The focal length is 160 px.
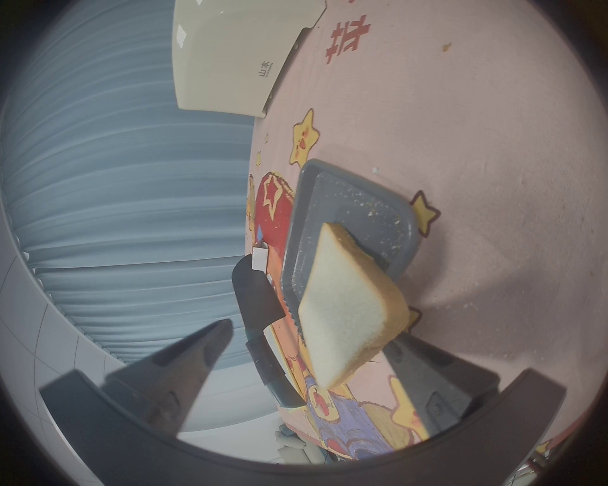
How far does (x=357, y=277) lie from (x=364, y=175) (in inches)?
2.36

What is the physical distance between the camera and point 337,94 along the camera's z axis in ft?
0.314

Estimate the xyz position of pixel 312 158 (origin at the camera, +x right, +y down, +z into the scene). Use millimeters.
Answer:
(7, -75, 136)

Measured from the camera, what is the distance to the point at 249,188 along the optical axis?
409mm

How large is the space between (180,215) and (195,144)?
16.81 inches

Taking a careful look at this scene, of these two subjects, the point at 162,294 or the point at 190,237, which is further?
the point at 162,294

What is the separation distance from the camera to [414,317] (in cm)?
6.8

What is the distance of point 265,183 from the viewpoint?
0.896 ft

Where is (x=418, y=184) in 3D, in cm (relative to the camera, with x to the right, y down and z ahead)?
(5.1, -2.6, 6.3)

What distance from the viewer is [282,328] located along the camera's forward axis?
0.265 meters

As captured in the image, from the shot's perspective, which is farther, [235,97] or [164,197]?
[164,197]

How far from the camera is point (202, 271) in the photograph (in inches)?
42.62

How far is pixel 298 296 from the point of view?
17.6 centimetres

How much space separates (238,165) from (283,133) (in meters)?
0.754

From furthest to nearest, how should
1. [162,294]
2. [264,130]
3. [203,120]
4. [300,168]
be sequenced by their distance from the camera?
[162,294]
[203,120]
[264,130]
[300,168]

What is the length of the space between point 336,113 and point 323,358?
171mm

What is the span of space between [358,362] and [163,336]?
225.4cm

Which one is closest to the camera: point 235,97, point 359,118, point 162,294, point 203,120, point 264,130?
point 359,118

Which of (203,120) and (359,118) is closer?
(359,118)

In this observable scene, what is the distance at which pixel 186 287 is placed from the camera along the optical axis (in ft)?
3.632

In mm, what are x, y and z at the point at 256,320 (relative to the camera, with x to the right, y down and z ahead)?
(-70, 113, 223)

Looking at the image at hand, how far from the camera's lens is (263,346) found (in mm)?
188
